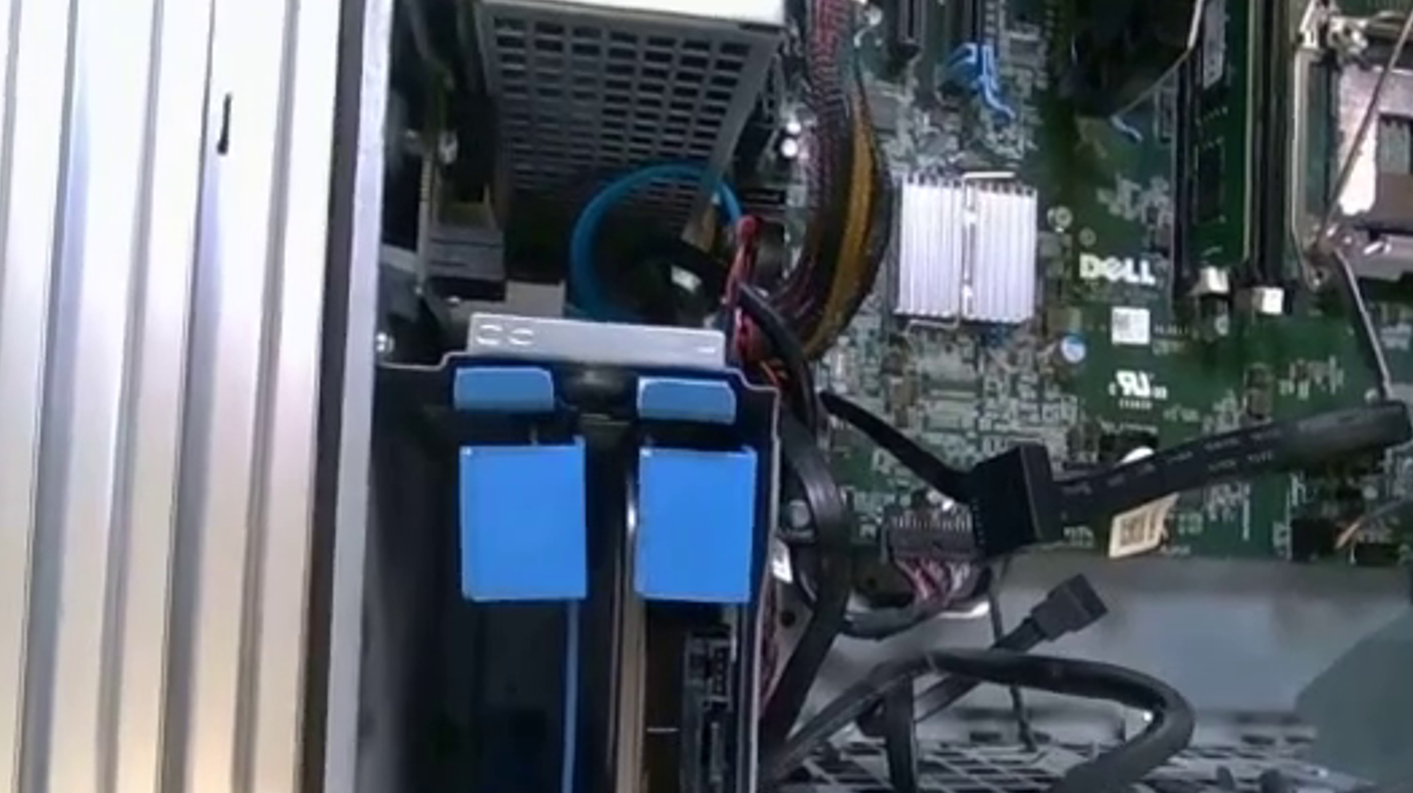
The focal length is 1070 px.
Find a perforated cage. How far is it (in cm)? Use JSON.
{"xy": [603, 95], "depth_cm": 20.4}
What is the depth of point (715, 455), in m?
0.184
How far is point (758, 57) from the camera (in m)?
0.187
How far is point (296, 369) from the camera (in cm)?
32.6
